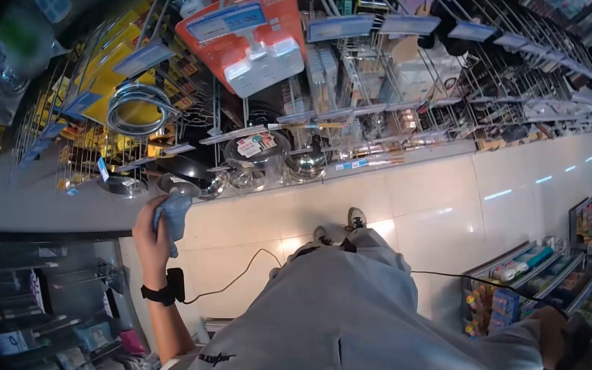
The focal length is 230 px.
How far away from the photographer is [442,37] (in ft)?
1.563

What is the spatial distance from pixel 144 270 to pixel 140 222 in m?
0.088

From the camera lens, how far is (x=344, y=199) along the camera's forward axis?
158.9 cm

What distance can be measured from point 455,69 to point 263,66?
69.0 cm

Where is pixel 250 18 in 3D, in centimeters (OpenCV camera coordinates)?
(-5.1, -17.4, 19.1)

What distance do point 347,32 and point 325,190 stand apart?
4.608 feet

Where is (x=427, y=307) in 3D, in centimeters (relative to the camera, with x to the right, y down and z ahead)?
(109.8, 104.7, 151.5)

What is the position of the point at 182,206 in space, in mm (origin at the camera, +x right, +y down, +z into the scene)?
(-226, 41, 416)

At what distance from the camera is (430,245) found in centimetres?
160.4

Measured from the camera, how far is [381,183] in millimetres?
1568

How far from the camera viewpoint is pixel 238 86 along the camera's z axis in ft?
1.179

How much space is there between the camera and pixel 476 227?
1.556 metres

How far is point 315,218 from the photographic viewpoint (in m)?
1.640

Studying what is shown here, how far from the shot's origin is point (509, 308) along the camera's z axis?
76.6cm

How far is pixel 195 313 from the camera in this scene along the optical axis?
184.3cm

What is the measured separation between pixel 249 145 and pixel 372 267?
28.28 inches

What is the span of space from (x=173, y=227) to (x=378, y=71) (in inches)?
28.18
